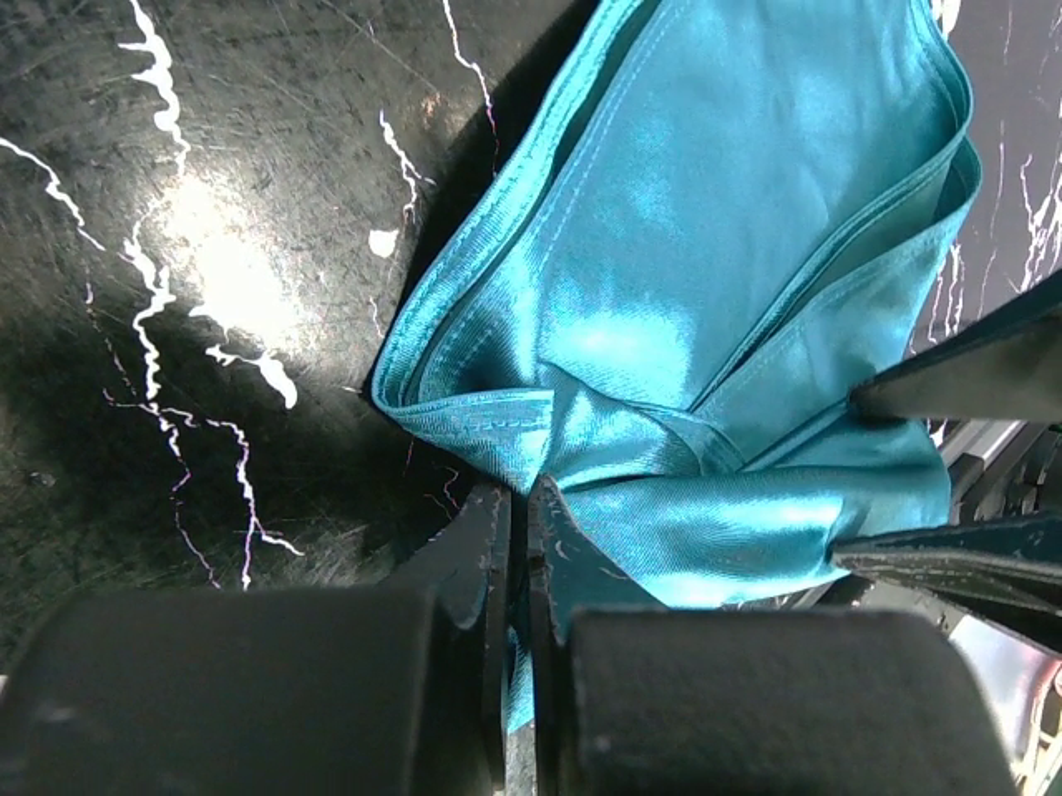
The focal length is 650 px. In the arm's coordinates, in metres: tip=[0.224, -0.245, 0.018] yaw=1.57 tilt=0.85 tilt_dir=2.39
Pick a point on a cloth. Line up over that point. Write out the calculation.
Cloth: pixel (714, 232)
Going straight down, the gripper lands at: (525, 487)
Offset right in the picture ≈ 0.073 m
Offset up in the picture ≈ 0.057 m
Picture right, in the arm's axes = (cos(yaw), sin(yaw)) = (cos(1.57), sin(1.57)) = (0.001, 1.000)
Picture up, in the arm's axes = (-sin(yaw), cos(yaw)) = (-1.000, 0.001)
Move = offset right × picture right + offset up × picture up = 0.073 × (0.001, 1.000) + 0.057 × (-1.000, 0.001) = (-0.057, 0.073) m
Goal = tip + move = (0.224, -0.245) + (-0.057, 0.073) = (0.167, -0.172) m
Distance to move = √((-0.057)² + 0.073²) = 0.093 m
Lined up before the move (within 0.02 m)? 0.093 ≥ 0.02, so no
